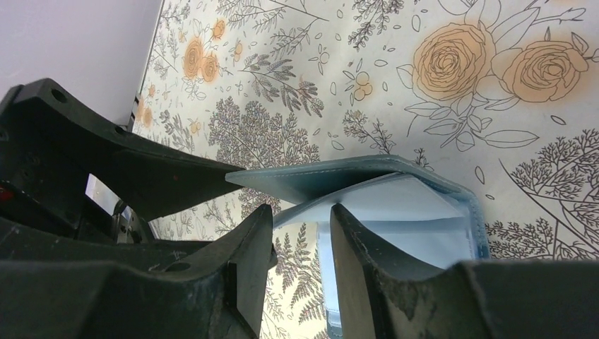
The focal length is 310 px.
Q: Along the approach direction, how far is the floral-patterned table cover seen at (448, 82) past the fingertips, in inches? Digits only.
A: 2.2
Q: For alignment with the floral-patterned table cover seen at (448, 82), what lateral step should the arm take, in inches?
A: 3.0 right
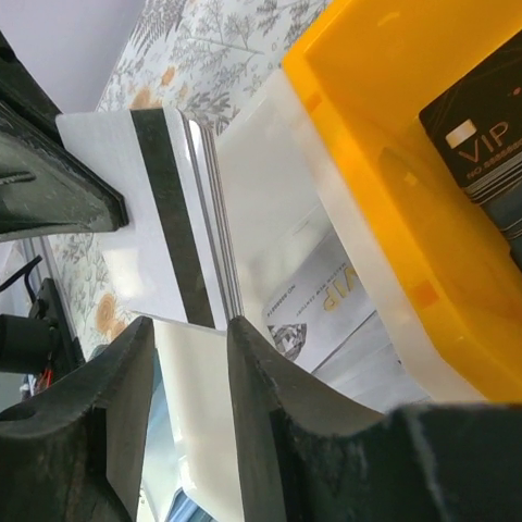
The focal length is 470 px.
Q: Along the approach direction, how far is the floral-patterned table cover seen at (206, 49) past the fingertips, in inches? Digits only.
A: 12.9
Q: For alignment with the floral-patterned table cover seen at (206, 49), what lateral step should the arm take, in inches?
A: 0.5 right
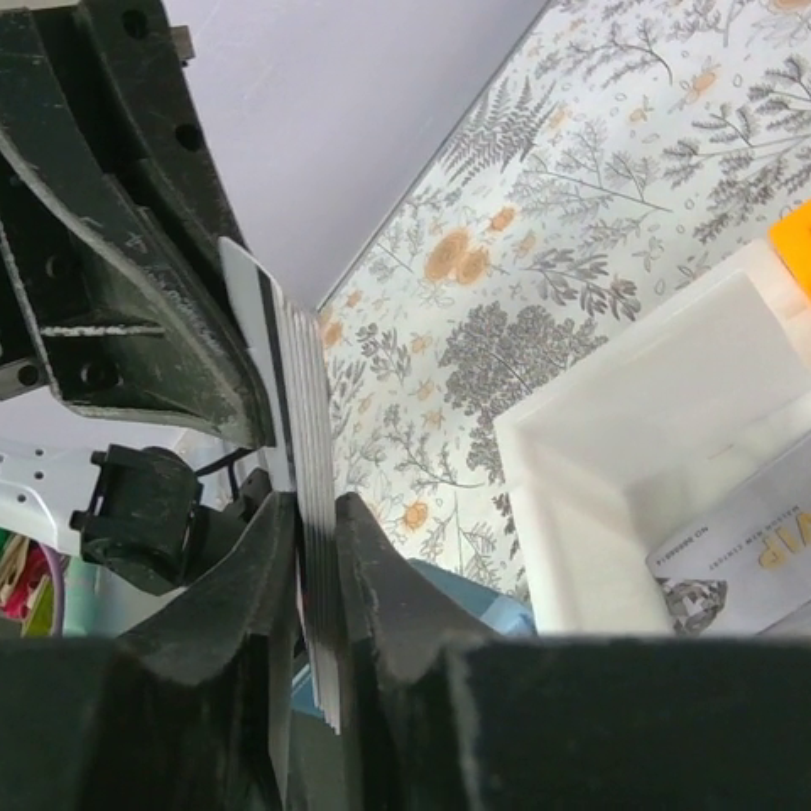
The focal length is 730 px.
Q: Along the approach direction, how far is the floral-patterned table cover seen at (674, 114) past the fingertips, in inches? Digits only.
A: 12.6
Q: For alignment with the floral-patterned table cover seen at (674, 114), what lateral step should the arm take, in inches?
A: 8.1 right
